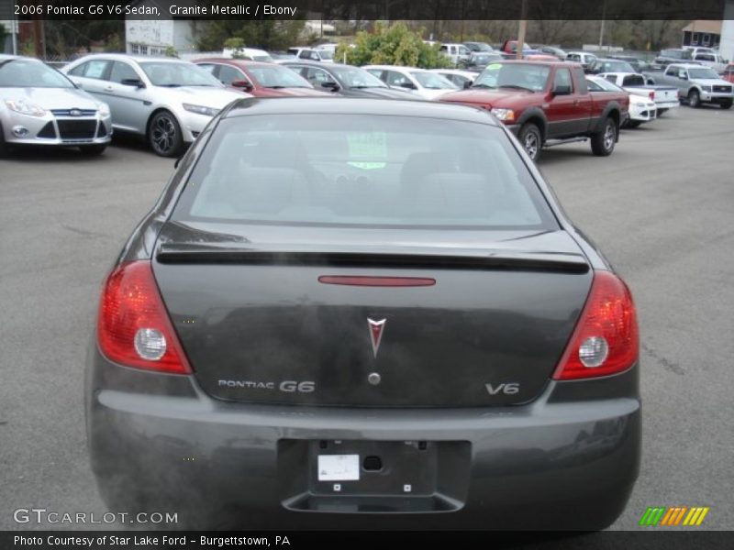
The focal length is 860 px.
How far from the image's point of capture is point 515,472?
2.49 meters

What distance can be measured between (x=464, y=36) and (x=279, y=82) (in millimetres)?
58164

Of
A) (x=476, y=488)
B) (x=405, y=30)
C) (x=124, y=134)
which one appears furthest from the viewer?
(x=405, y=30)

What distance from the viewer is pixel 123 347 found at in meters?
2.65

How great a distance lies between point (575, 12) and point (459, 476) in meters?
72.3

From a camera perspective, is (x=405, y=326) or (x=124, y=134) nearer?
(x=405, y=326)

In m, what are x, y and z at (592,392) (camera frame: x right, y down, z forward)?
(0.69, 0.36, 2.65)

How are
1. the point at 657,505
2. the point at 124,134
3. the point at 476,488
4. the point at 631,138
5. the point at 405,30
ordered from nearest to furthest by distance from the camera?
the point at 476,488, the point at 657,505, the point at 124,134, the point at 631,138, the point at 405,30

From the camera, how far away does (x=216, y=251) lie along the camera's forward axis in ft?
8.62

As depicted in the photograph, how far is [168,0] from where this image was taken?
48031 millimetres

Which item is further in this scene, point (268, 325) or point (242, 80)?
point (242, 80)

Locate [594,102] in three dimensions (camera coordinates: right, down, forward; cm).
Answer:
(432, -328, 1630)

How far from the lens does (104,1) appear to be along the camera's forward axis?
46812 mm

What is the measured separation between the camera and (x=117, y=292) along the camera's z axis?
268 centimetres

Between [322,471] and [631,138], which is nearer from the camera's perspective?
[322,471]

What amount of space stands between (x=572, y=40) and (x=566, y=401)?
82261 millimetres

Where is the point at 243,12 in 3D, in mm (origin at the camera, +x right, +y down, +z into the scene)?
(-6501, -13847, 45312)

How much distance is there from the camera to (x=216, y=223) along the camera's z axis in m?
2.96

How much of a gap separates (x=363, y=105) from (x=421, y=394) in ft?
5.78

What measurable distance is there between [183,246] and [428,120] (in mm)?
1500

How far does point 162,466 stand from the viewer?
8.16ft

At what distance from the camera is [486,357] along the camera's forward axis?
8.40 ft

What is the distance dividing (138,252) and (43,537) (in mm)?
1143
